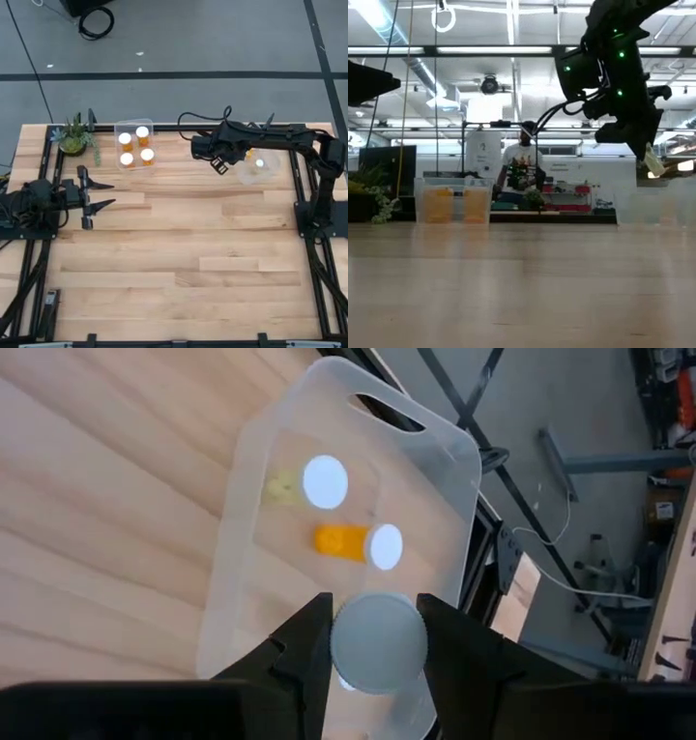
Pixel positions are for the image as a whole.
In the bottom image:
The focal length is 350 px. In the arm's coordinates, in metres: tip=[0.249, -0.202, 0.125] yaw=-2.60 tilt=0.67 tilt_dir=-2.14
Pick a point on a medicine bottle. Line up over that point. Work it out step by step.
Medicine bottle: at (378, 642)
Spot straight below the gripper: (241, 563)
Error right in the picture ≈ -0.011 m (as if seen from straight overhead; perspective puts the point's pixel right of the landing spot)
Error up in the picture ≈ -0.005 m
Picture right, in the arm's axes = (cos(yaw), sin(yaw)) = (cos(-2.60), sin(-2.60)) = (-0.857, -0.516)
Picture up, in the arm's axes = (-sin(yaw), cos(yaw)) = (0.516, -0.857)
Move = error right × picture right + error up × picture up = -0.011 × (-0.857, -0.516) + (-0.005) × (0.516, -0.857) = (0.007, 0.010) m
Goal = tip + move = (0.249, -0.202) + (0.007, 0.010) = (0.256, -0.192) m
Distance to move = √(0.007² + 0.010²) = 0.012 m
Already lined up (within 0.02 m)? 0.012 < 0.02, so yes
